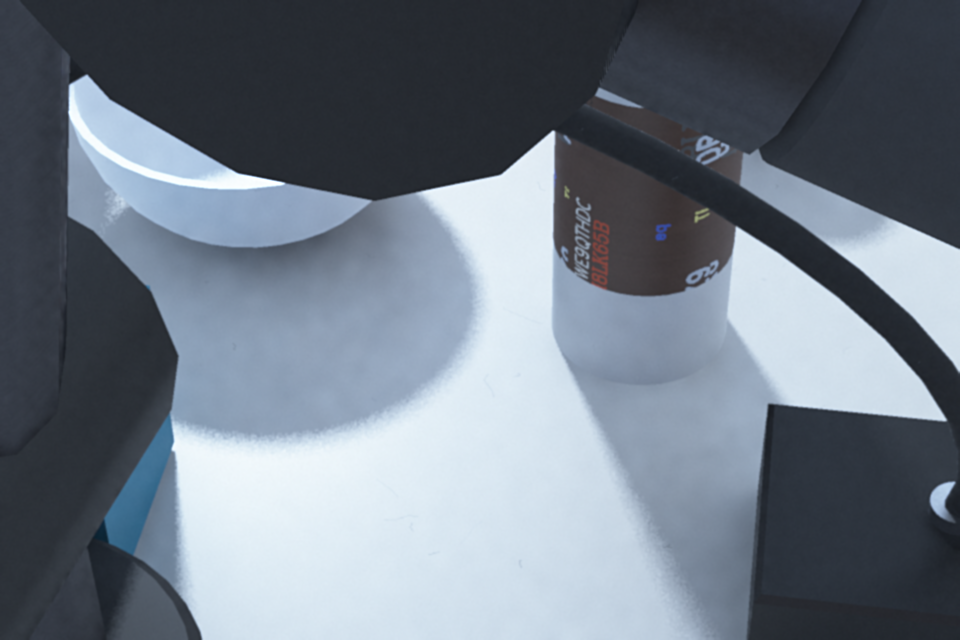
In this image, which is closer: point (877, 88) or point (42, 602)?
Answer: Point (877, 88)
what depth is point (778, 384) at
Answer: 27.1 inches
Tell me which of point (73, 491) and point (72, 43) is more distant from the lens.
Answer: Point (73, 491)
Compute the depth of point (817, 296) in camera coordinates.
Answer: 28.4 inches
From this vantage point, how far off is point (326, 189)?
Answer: 11.5 inches
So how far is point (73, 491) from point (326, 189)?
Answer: 8.2 inches
